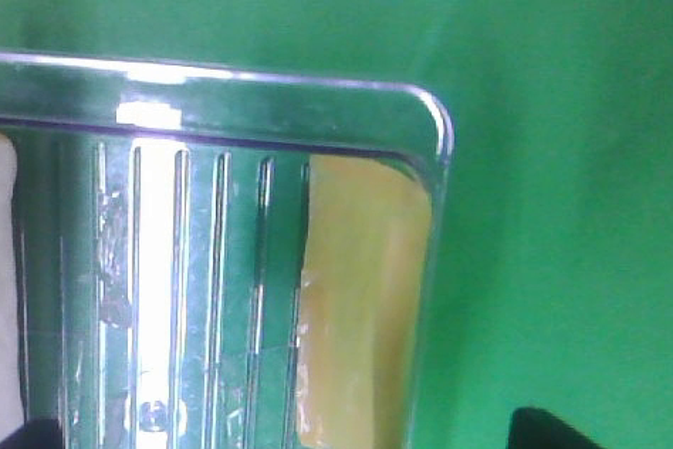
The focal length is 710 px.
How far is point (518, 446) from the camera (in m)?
0.114
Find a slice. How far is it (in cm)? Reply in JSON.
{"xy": [368, 235], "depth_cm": 16.4}
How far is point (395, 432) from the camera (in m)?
0.185
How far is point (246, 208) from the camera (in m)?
0.184
